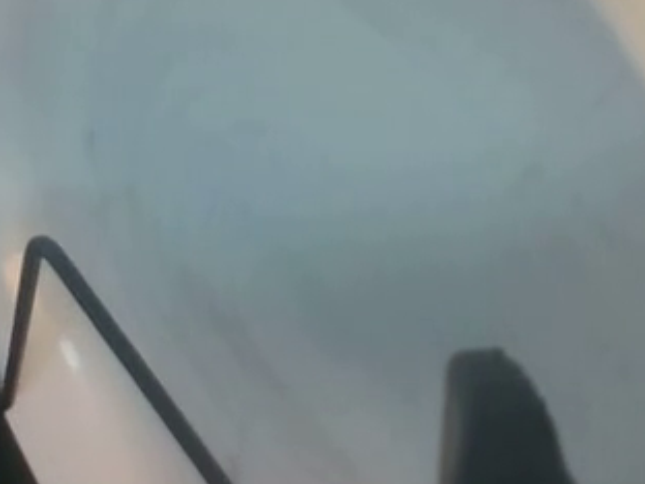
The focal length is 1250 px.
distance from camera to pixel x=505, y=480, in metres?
Somewhere near 0.090 m.
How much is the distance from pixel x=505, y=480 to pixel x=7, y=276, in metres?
Roughly 0.184 m.
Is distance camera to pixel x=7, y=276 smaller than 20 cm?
No.
